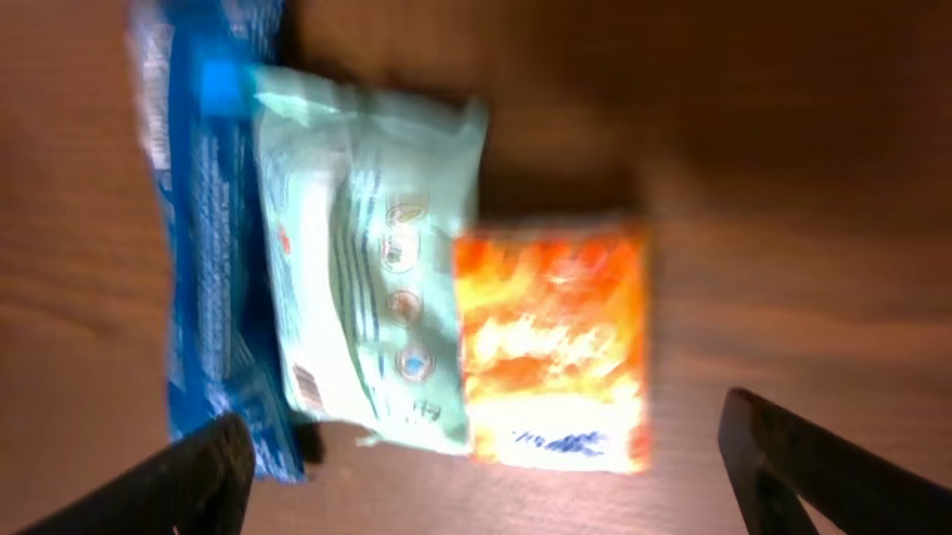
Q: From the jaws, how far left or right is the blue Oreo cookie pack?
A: Best guess: 83 mm left.
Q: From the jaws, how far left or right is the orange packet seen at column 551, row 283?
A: Best guess: 22 mm right.
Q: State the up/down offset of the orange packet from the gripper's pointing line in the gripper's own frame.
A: Looks like 12 mm up.
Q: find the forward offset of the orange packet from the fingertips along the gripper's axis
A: Roughly 47 mm.
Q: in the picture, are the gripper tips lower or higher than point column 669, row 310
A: The gripper tips are lower in the picture.
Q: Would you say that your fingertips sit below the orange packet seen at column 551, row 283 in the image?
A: Yes.
